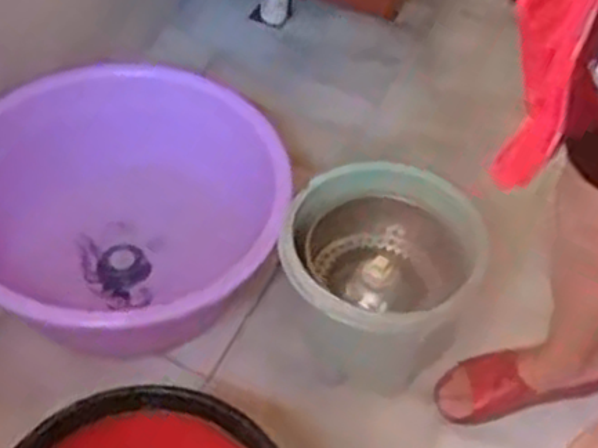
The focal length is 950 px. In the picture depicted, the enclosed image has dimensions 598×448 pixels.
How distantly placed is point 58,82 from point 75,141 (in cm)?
8.9

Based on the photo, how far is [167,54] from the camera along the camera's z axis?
5.563 feet

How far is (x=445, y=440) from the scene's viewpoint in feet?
4.00

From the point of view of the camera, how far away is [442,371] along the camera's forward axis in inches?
49.87

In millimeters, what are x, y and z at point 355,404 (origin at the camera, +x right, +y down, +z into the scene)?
(74, 234, 1246)

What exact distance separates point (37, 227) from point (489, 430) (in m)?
0.66

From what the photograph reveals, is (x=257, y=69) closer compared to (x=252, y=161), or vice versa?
(x=252, y=161)

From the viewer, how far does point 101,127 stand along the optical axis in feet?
4.47

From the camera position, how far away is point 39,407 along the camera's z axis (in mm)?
1229

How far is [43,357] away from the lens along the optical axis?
1.26m

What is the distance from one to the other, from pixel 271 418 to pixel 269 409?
12mm

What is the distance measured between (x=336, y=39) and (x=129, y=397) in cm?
104.4

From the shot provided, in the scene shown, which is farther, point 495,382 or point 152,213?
point 152,213

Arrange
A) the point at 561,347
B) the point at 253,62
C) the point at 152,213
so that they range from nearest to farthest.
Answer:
the point at 561,347, the point at 152,213, the point at 253,62

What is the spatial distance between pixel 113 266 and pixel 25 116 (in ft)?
0.79

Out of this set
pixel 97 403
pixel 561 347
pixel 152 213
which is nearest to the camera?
pixel 97 403

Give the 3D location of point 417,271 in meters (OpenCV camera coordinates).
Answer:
(0.148, 0.059, 1.185)

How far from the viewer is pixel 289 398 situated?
1236 millimetres

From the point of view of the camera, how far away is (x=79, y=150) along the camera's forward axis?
1.34 metres

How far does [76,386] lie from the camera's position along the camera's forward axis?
1255 mm

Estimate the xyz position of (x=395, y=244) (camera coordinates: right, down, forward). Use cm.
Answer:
(12.3, 2.5, 121.5)

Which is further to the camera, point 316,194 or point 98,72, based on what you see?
point 98,72

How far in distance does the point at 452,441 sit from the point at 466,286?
0.700 feet
